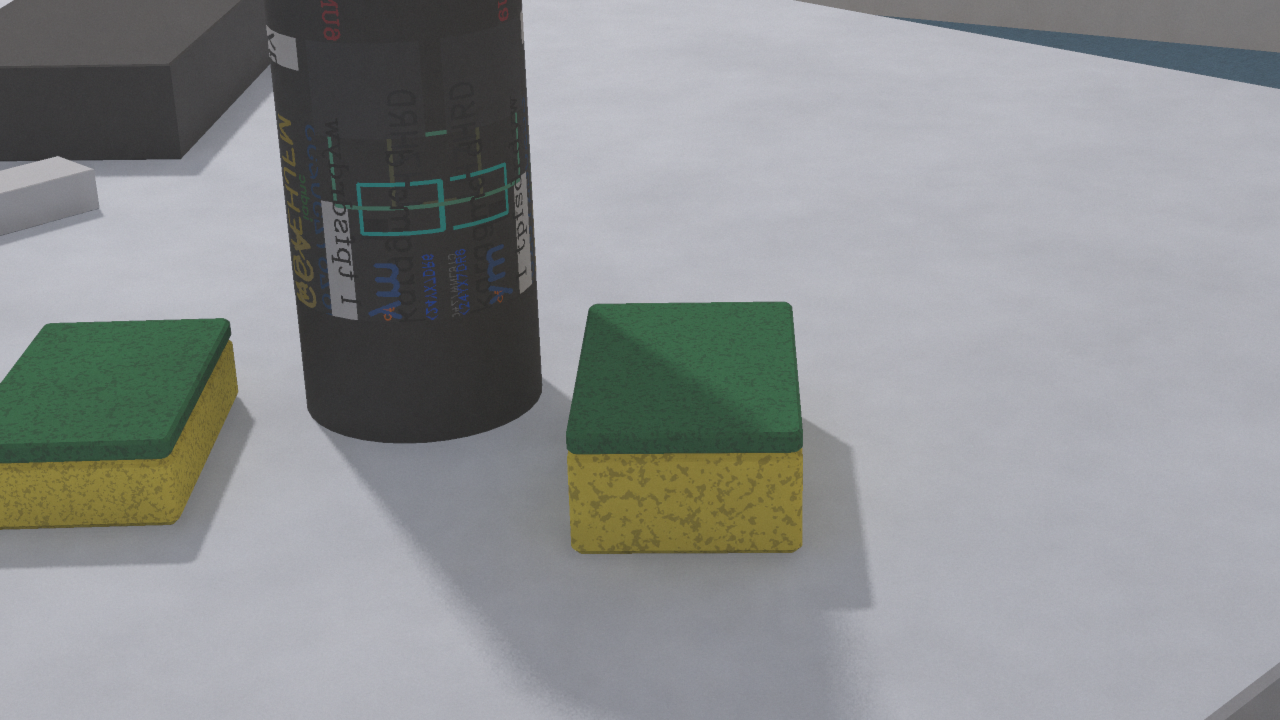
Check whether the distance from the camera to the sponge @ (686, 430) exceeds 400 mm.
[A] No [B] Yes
[B]

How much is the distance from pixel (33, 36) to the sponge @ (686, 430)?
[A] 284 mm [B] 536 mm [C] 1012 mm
[B]

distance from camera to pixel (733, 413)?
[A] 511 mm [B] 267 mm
[A]

